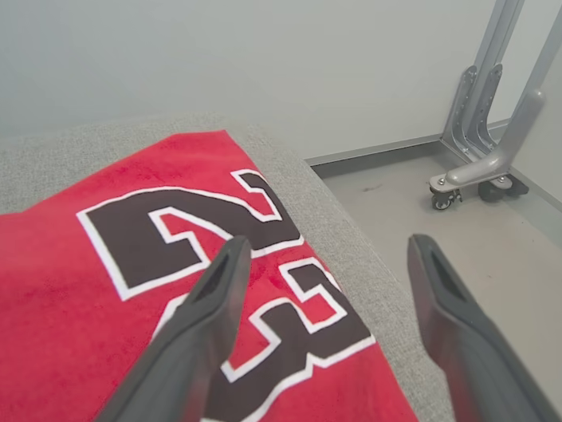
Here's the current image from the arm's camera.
depth from camera for the spot at (485, 289)
I need it in centimetres.
Answer:
58.5
From this vantage point, how far off is the spot at (469, 171) in centimetres?
Answer:
74.3
Give me the depth of the spot at (536, 100). I need it in centimetres.
Answer:
64.0
